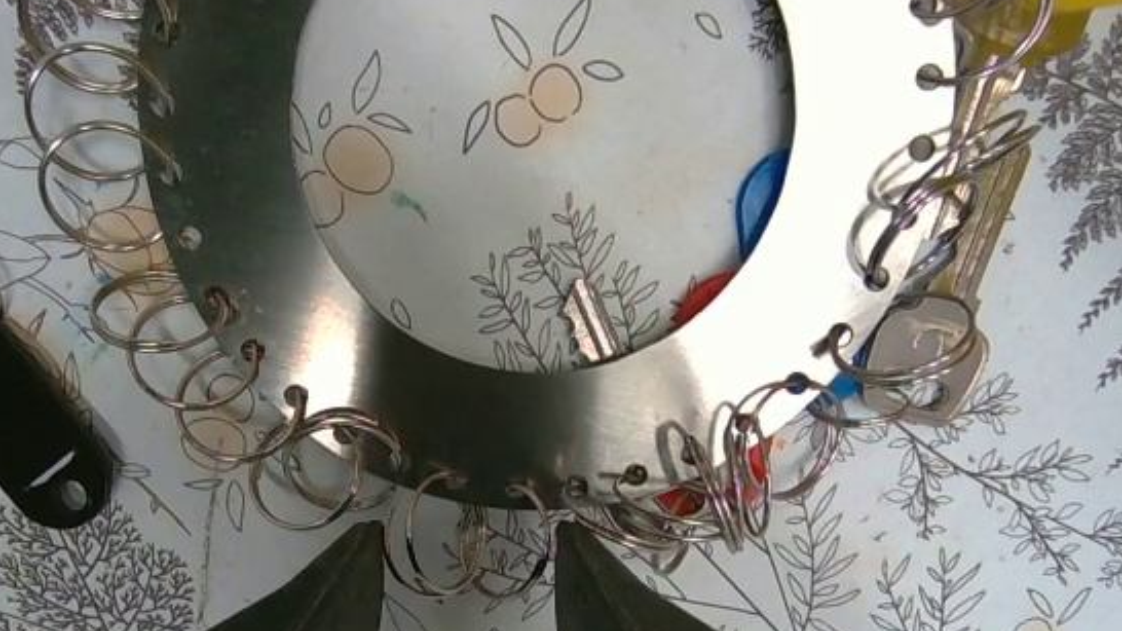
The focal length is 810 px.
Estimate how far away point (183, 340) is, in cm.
15.2
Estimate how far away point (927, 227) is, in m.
0.144
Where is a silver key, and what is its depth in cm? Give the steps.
Position in the image: (584, 309)
Endpoints: (573, 285), (606, 361)
Span in pixels = sqrt((606 - 573)**2 + (361 - 285)**2) = 83 px
Actual span ~ 1.5 cm
Distance from the camera = focal length * actual span / span in pixels = 810 * 1.5 / 83 = 14.6 cm
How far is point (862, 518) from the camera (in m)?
0.163
